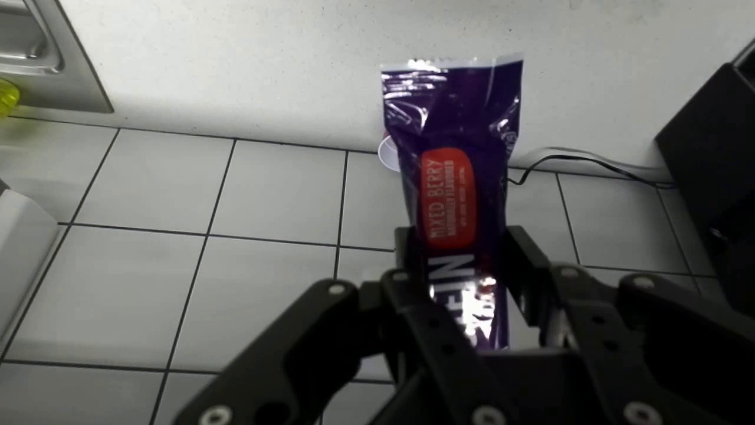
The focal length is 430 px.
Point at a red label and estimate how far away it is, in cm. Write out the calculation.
Location: (446, 190)
Edge pixels: (444, 147), (452, 248)
Apparent size = √((452 - 444)² + (248 - 147)²) = 101 px
True size ≈ 3.6 cm
Depth = focal length × true size / apparent size = 430 × 3.6 / 101 = 15.3 cm
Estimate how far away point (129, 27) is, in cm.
59.9
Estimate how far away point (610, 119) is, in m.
0.715
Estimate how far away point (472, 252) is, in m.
0.155
